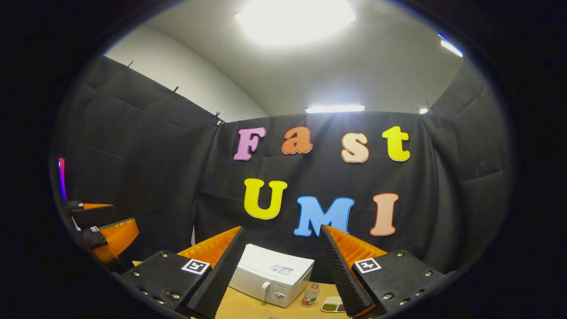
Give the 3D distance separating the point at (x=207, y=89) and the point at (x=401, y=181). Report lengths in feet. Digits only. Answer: 9.7
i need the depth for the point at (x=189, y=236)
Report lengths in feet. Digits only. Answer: 3.0
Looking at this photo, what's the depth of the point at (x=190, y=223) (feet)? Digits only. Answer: 3.1
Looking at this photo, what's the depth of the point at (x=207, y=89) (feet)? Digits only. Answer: 7.1
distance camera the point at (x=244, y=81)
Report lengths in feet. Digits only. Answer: 8.5
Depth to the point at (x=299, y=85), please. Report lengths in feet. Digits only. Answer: 8.4
